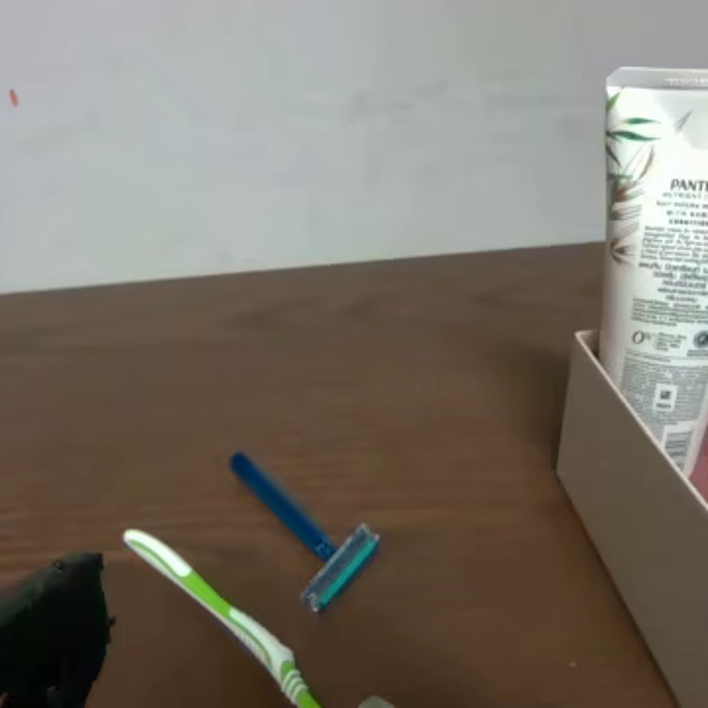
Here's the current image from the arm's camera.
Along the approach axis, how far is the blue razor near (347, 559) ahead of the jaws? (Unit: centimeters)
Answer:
Depth-wise, along the approach, the blue razor near (347, 559) lies in front of the fingers by 15.8 cm.
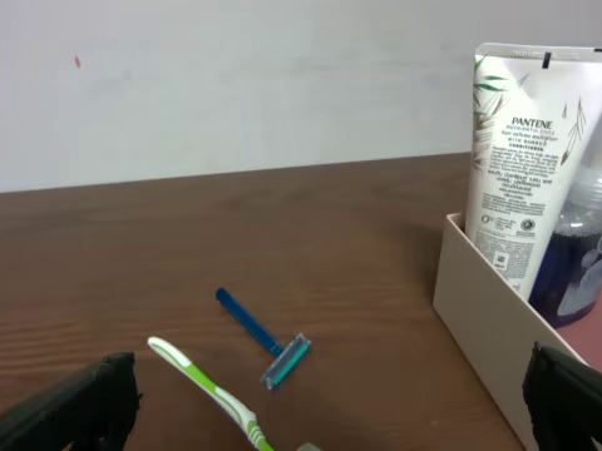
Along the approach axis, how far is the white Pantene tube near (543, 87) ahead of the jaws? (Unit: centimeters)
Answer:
Depth-wise, along the approach, the white Pantene tube near (543, 87) lies in front of the fingers by 16.6 cm.
